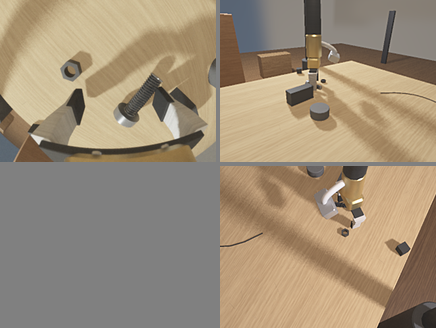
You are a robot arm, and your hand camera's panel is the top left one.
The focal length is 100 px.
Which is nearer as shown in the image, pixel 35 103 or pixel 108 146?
pixel 35 103

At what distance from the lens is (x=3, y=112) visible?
0.152 meters

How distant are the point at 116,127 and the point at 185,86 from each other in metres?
0.119

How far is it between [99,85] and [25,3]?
0.467ft

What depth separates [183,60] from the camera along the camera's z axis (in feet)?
0.324

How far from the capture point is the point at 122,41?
9.3cm

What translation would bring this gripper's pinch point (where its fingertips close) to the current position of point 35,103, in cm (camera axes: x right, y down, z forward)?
(-12.6, 1.6, 1.9)

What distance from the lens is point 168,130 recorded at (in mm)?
154

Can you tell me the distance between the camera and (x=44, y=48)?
0.308 ft

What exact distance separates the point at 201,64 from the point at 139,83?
4.01 inches

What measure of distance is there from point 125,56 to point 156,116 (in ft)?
0.338

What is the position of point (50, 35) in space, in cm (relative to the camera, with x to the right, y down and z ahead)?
(-6.1, -4.8, 8.8)

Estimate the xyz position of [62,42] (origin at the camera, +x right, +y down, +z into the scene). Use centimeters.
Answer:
(-4.7, -3.9, 9.2)

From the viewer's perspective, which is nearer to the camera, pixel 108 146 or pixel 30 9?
pixel 30 9

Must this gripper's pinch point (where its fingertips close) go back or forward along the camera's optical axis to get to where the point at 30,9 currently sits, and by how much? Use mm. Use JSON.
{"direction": "back", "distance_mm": 36}

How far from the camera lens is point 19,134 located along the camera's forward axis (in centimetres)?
149.4

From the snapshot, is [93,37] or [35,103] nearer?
[93,37]

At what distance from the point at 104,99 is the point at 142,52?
0.069 meters

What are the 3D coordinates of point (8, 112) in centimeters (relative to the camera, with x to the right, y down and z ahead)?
(-28.2, 9.0, 17.6)

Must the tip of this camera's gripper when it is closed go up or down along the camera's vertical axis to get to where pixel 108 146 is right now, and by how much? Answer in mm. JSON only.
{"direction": "down", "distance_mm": 108}

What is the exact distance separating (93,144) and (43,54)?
172 mm

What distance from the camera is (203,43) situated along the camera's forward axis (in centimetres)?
8.7

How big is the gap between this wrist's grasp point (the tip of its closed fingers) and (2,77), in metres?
0.198

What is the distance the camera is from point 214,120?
164 mm

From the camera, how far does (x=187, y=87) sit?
0.114m
